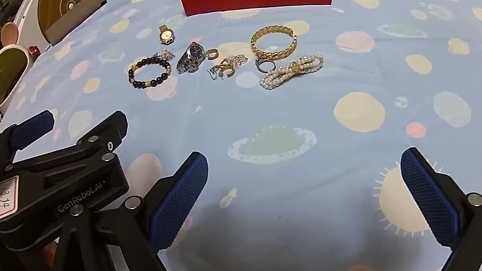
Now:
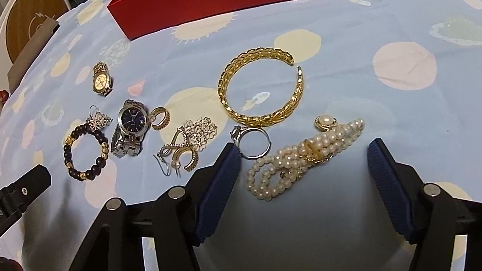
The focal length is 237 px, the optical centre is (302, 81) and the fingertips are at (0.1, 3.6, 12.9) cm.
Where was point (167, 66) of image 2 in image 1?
[217, 31]
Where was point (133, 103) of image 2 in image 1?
[197, 44]
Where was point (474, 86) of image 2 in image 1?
[398, 56]
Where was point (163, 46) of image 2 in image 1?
[214, 21]
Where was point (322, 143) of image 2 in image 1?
[301, 62]
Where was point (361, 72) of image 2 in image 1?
[329, 42]
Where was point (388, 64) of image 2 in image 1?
[345, 40]
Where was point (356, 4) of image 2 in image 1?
[335, 11]
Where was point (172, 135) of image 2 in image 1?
[220, 62]
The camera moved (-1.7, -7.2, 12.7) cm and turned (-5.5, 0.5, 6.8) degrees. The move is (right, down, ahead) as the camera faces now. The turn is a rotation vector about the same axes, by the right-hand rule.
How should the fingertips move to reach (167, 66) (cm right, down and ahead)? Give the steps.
Same point in image 1: (217, 31)
Lens distortion: significant, but it mostly cancels in the depth
Without the rotation = (217, 31) rotated by (5.5, -0.5, -6.8) degrees = (206, 17)
Shift in y = 17 - 66 = -49 px
Pixels from centre = 17 - 81 = -64 px
Depth = (focal length × move down - pixels from centre × move ahead) / shift = (237 × (-7.2) - (-64) × 12.7) / (-49) = (-1706.4 - (-812.8)) / (-49) = -893.6 / (-49) = 18.2 cm
Right of the camera ≈ -11.7 cm
Down from the camera ≈ -1.4 cm
Offset = (right, down, depth) - fingertips = (-11.7, -1.4, 18.2) - (0.1, 3.6, 12.9) = (-11.8, -5.0, 5.3) cm
Between the fingers? no
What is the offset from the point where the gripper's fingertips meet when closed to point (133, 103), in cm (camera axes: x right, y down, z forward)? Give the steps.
Same point in image 1: (197, 44)
Lens distortion: too large to triangulate
Depth by eye ≈ 14.0 cm
Right of the camera ≈ -12.3 cm
Down from the camera ≈ 1.6 cm
Offset = (right, down, depth) - fingertips = (-12.3, 1.6, 14.0) - (0.1, 3.6, 12.9) = (-12.4, -2.0, 1.1) cm
Between the fingers? no
